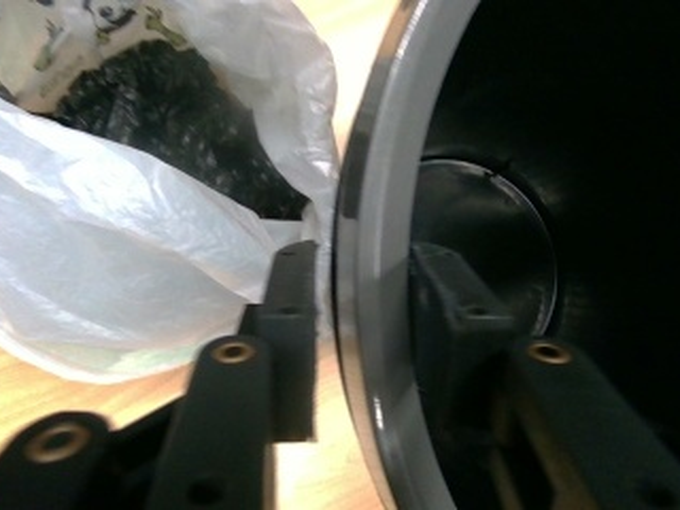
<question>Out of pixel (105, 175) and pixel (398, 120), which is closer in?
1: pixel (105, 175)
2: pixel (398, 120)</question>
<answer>2</answer>
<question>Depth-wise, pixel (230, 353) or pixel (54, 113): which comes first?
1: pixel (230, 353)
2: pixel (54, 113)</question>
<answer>1</answer>
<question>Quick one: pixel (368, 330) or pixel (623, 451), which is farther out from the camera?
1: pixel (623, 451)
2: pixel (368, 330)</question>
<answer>2</answer>
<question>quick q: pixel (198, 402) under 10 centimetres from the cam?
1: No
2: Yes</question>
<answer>2</answer>
